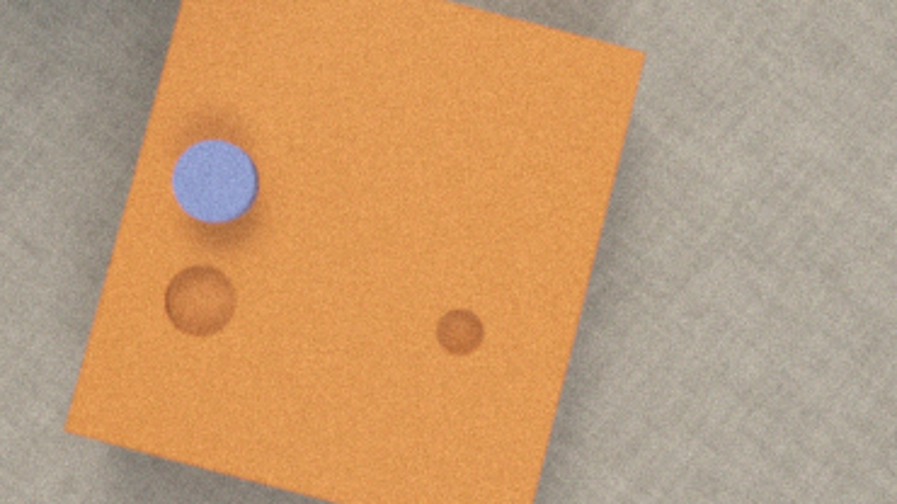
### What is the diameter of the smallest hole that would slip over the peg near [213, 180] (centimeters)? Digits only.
1.8

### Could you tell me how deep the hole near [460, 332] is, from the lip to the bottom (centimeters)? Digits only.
0.4

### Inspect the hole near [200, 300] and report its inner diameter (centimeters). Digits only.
1.6

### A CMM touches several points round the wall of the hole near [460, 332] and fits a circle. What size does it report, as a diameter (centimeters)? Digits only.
1.0

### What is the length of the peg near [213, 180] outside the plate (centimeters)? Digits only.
0.8

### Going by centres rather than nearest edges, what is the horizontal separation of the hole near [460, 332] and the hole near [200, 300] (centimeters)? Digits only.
5.8

